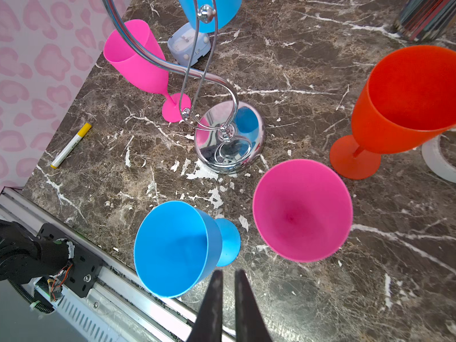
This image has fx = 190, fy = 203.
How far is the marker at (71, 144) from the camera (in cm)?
46.0
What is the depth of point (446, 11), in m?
0.303
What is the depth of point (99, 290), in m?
0.373
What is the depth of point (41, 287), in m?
0.408
